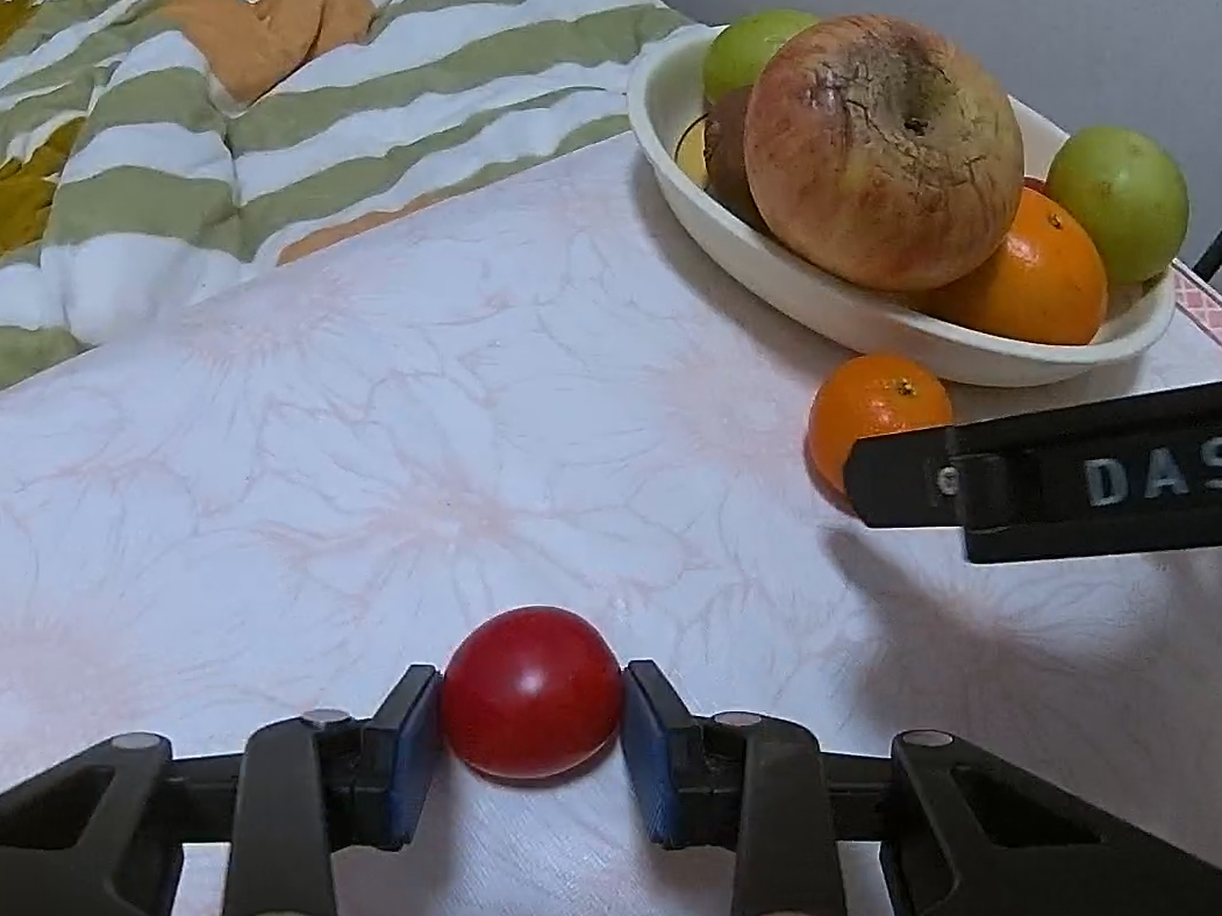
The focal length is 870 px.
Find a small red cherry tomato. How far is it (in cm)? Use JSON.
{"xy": [533, 684], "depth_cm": 14.2}
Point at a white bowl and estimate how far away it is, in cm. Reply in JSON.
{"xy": [667, 80], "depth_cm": 27.5}
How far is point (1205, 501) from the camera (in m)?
0.093
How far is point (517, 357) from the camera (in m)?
0.227
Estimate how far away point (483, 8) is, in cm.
75.6
